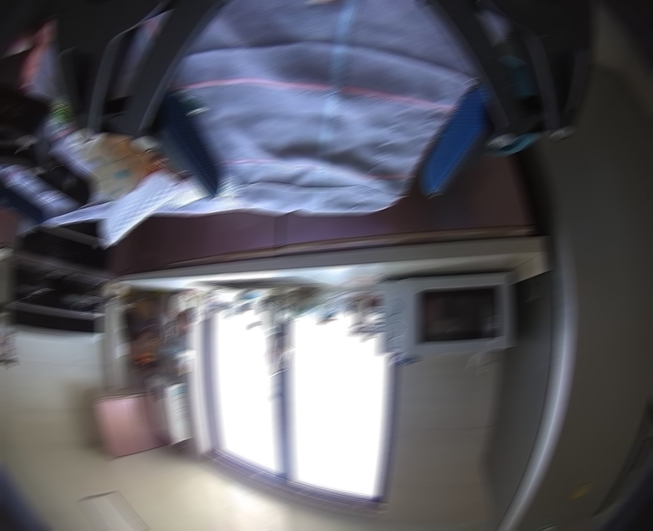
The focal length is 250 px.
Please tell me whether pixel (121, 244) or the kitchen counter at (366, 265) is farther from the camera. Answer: pixel (121, 244)
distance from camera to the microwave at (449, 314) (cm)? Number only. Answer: 69.7
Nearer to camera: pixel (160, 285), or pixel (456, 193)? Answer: pixel (456, 193)
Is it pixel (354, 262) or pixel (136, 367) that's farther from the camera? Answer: pixel (136, 367)
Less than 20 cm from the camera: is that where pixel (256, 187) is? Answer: No.
